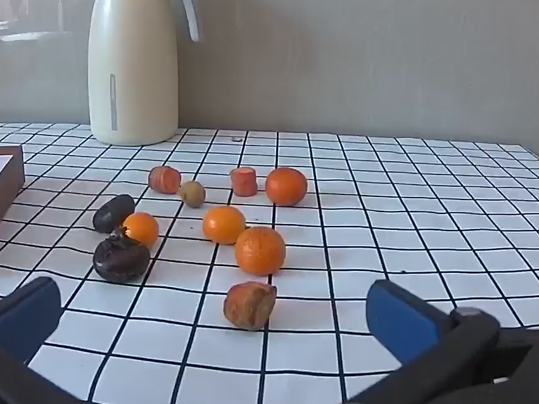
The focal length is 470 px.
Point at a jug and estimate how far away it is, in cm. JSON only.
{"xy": [133, 39], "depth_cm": 62.3}
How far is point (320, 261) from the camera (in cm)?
38.5
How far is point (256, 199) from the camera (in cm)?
50.5
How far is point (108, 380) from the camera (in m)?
0.25
